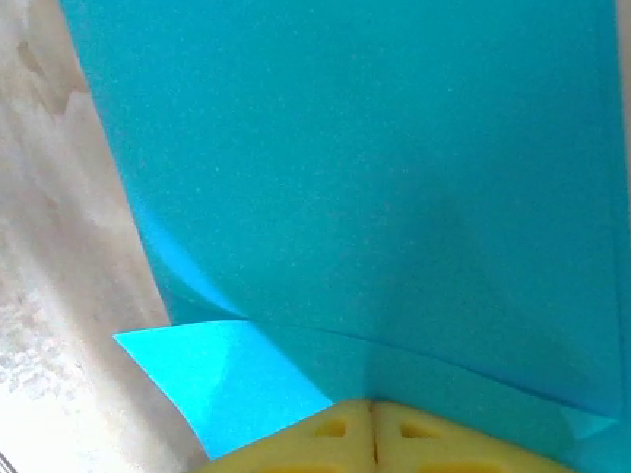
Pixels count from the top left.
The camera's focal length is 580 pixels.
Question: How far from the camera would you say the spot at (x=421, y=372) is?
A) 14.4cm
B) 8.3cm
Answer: B

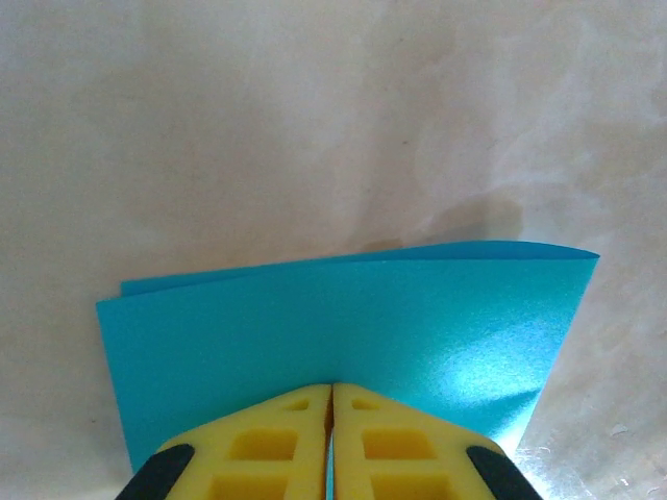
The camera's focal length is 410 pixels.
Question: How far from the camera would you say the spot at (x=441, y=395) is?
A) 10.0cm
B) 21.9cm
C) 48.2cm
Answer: A

